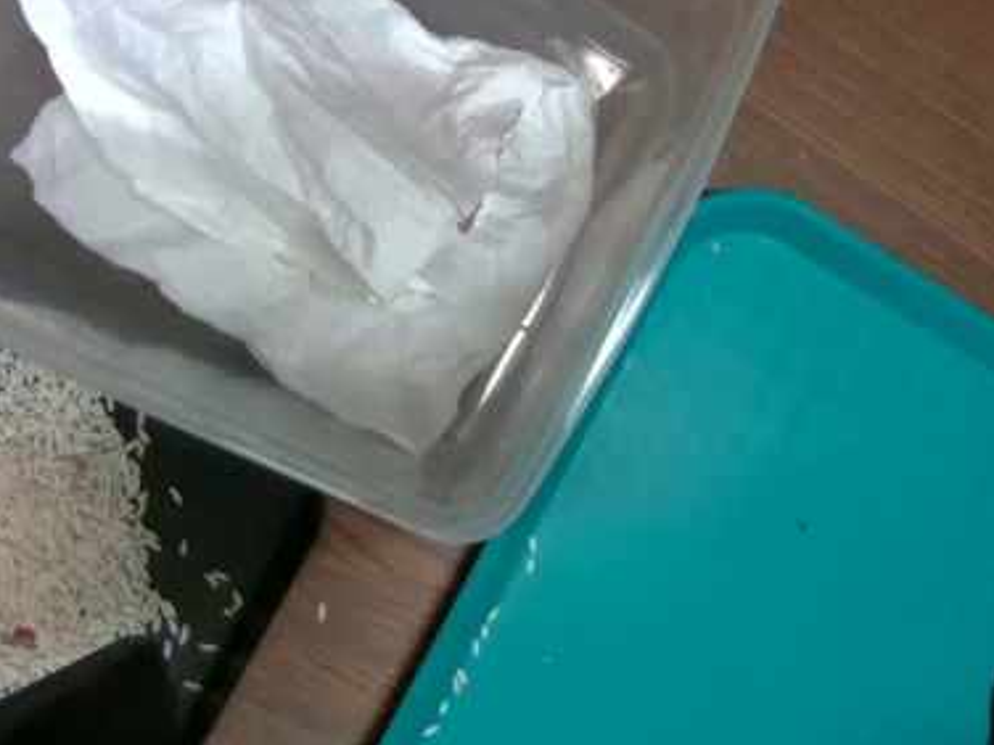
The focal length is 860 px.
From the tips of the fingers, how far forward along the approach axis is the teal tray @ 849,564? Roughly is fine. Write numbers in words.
two hundred fifteen millimetres
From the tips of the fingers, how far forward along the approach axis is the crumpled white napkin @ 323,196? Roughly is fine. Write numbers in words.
one hundred seventy-seven millimetres
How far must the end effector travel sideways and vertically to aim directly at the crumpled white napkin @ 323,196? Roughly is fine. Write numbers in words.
left by seventy-six millimetres / up by eleven millimetres
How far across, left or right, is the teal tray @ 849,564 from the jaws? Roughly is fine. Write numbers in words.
right by one hundred nine millimetres
